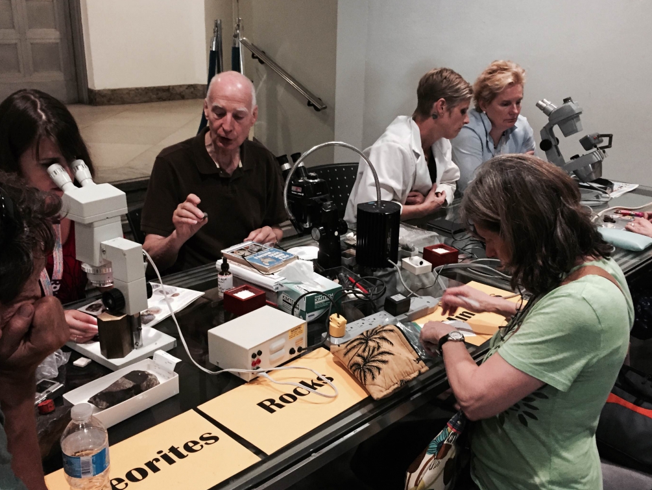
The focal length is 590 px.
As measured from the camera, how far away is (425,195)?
2.78 m

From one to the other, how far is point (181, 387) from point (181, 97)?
17.4 feet

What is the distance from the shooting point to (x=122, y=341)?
1.31 metres

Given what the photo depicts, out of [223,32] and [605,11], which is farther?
[223,32]

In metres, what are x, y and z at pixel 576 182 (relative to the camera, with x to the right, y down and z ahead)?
(0.55, -0.14, 1.29)

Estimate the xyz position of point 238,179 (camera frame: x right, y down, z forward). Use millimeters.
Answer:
(-340, -256, 2298)

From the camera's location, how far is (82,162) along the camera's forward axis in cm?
129

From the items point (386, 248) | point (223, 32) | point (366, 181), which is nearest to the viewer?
point (386, 248)

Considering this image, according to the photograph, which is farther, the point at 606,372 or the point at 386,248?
the point at 386,248

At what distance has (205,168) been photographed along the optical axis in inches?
87.3

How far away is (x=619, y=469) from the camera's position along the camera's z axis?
4.99 feet

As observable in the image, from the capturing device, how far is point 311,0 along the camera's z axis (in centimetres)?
375

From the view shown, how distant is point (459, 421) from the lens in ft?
4.10

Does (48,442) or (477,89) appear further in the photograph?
(477,89)

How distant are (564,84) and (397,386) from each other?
3.70 meters

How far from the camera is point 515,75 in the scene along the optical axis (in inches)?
125

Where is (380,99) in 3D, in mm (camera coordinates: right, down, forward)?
(373, -991, 4023)

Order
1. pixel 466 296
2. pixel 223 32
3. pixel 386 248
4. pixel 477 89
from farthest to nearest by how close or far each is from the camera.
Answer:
pixel 223 32, pixel 477 89, pixel 386 248, pixel 466 296

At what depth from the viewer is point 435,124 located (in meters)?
2.75

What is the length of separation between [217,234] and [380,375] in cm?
117

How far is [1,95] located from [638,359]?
16.2 feet

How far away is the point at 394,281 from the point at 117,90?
15.3 feet

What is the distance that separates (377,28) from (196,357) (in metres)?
3.06
